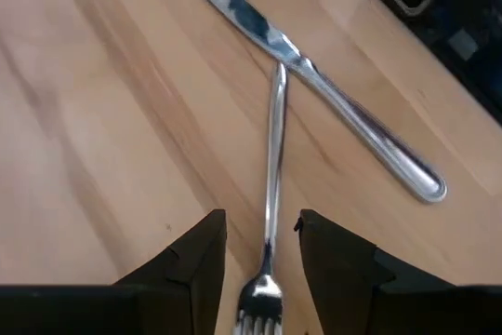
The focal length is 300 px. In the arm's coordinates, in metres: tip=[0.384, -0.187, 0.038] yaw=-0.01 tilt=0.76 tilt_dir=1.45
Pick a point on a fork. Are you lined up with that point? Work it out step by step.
Fork: at (260, 297)
Spot straight below the gripper: (251, 242)
Error right in the image: about 0.004 m
Error up in the image: about -0.025 m
Image right, in the arm's axes = (cos(yaw), sin(yaw)) = (cos(-0.01), sin(-0.01)) = (1.000, -0.010)
Image up, in the arm's axes = (-sin(yaw), cos(yaw)) = (0.010, 1.000)
Move = error right * image right + error up * image up = 0.004 * (1.000, -0.010) + (-0.025) * (0.010, 1.000) = (0.004, -0.025) m
New position = tip + move = (0.384, -0.187) + (0.004, -0.025) = (0.388, -0.212) m
Distance to move = sqrt(0.004^2 + (-0.025)^2) = 0.025 m
Lined up (within 0.02 m)? 0.025 >= 0.02, so no
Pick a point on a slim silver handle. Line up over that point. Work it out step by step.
Slim silver handle: at (411, 170)
Spot straight below the gripper: (251, 242)
Error right in the image: about 0.092 m
Error up in the image: about 0.041 m
Image right, in the arm's axes = (cos(yaw), sin(yaw)) = (cos(-0.01), sin(-0.01)) = (1.000, -0.010)
Image up, in the arm's axes = (-sin(yaw), cos(yaw)) = (0.010, 1.000)
Move = error right * image right + error up * image up = 0.092 * (1.000, -0.010) + 0.041 * (0.010, 1.000) = (0.092, 0.040) m
New position = tip + move = (0.384, -0.187) + (0.092, 0.040) = (0.476, -0.147) m
Distance to move = sqrt(0.092^2 + 0.040^2) = 0.100 m
Lined up to begin with (within 0.02 m)? 0.100 >= 0.02, so no
